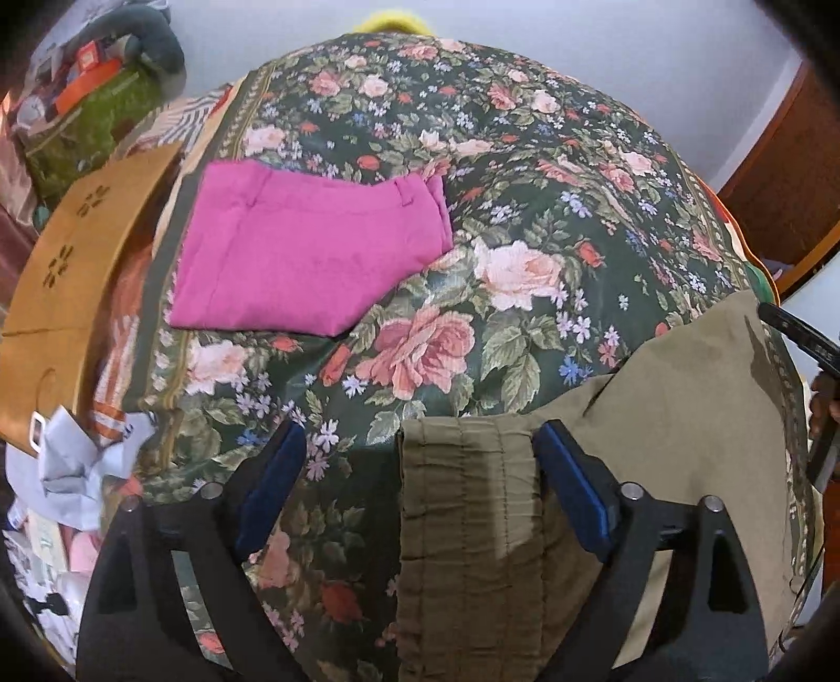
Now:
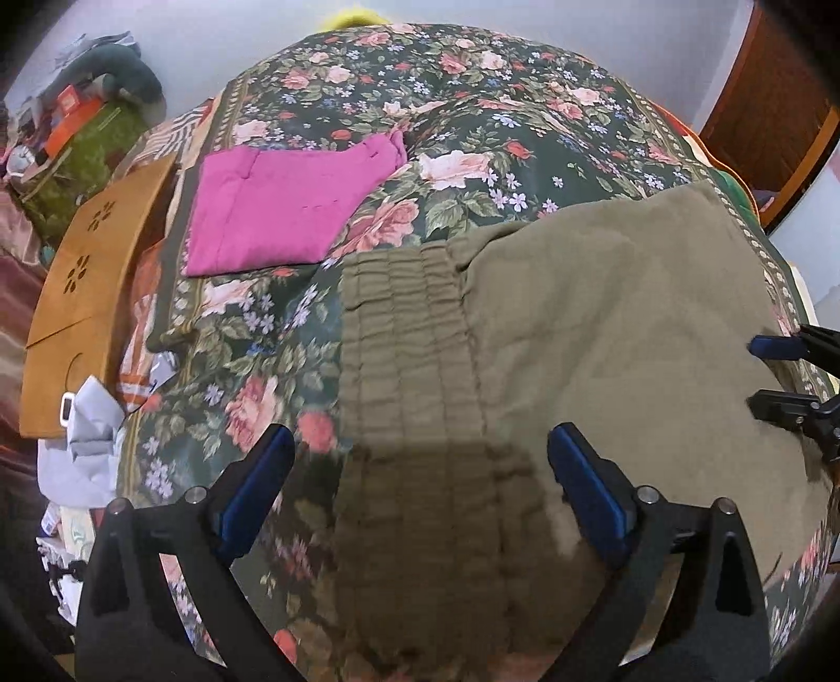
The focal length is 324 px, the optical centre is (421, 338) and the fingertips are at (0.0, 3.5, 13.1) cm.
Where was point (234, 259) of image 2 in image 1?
[229, 316]
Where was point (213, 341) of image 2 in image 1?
[200, 426]
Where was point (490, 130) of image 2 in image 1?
[559, 217]
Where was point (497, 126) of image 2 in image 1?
[566, 213]
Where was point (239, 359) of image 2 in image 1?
[230, 452]
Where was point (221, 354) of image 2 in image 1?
[209, 440]
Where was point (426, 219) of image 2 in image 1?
[482, 354]
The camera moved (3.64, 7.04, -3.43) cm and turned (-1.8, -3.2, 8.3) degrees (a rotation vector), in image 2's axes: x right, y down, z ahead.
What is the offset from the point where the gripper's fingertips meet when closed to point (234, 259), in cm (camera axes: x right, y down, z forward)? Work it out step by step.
In image 1: (229, 316)
Lens distortion: too large to triangulate
Depth ≈ 26.0 cm
Right of the camera ≈ -17.5 cm
Down from the camera ≈ -7.4 cm
From the fingertips = (right, down, depth) - fingertips = (-17.5, -7.4, 26.0) - (0.0, 3.5, 13.1) = (-17.5, -10.9, 12.9) cm
Would closing now pinch that exact spot? no
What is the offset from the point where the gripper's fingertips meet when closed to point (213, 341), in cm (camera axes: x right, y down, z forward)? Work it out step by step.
In image 1: (200, 426)
Lens distortion: too large to triangulate
Depth ≈ 21.8 cm
Right of the camera ≈ -16.4 cm
Down from the camera ≈ 0.3 cm
From the fingertips = (right, down, depth) - fingertips = (-16.4, 0.3, 21.8) - (0.0, 3.5, 13.1) = (-16.4, -3.2, 8.7) cm
Would closing now pinch that exact spot? no
